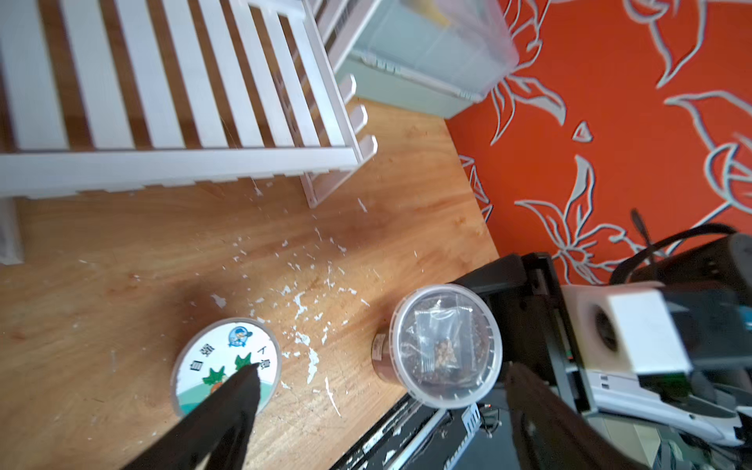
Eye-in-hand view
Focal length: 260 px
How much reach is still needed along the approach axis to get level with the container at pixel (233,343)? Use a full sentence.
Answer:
The remaining forward travel before the fingers are even with the container at pixel (233,343) is 0.100 m.
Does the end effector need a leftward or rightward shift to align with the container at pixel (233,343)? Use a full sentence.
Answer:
The container at pixel (233,343) is positioned to the gripper's left.
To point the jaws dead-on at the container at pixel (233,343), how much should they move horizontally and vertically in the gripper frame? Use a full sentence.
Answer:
The sideways and vertical offset from the gripper's axis to the container at pixel (233,343) is 0.128 m left and 0.100 m down.
